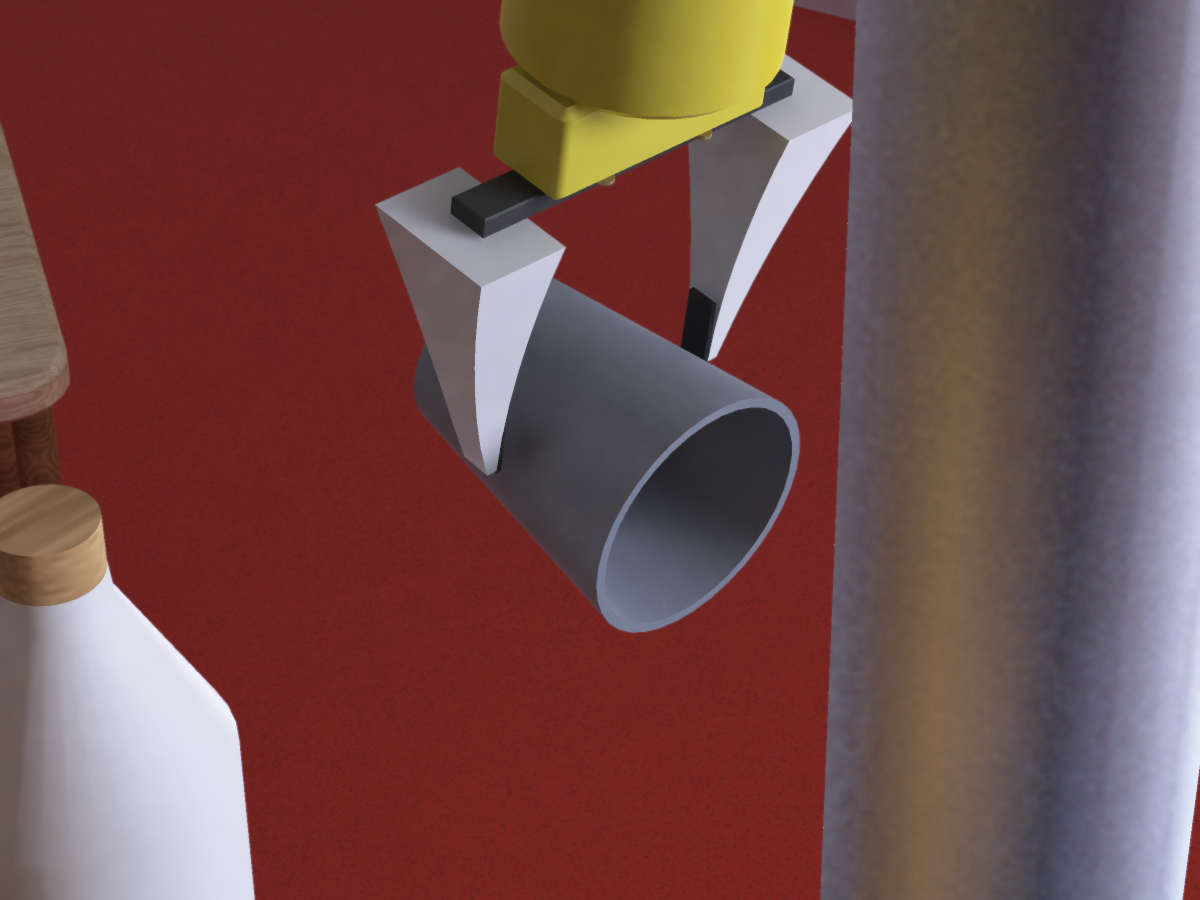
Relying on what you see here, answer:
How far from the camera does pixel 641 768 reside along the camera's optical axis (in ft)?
8.241

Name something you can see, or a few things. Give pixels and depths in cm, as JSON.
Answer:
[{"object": "cup", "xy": [608, 443], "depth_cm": 85.4}]

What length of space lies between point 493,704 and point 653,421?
5.701 feet

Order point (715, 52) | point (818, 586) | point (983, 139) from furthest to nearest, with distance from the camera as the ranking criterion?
point (818, 586)
point (715, 52)
point (983, 139)

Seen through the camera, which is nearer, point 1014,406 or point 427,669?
point 1014,406

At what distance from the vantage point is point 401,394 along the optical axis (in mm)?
2919

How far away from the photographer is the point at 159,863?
849 millimetres

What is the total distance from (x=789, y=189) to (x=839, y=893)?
0.319 m

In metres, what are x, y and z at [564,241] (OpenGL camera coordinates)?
(-0.034, 0.198, -3.122)

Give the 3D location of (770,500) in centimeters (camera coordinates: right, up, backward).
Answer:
(4.7, -1.4, -90.4)

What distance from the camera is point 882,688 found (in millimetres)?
554

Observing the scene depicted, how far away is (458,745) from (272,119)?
98.5cm

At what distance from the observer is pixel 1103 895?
56.9cm

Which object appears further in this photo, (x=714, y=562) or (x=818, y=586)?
(x=818, y=586)

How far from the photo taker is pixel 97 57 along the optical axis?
3.421 m

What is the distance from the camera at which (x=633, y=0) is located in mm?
766

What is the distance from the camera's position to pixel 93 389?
9.612 feet

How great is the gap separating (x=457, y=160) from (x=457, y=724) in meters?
0.853
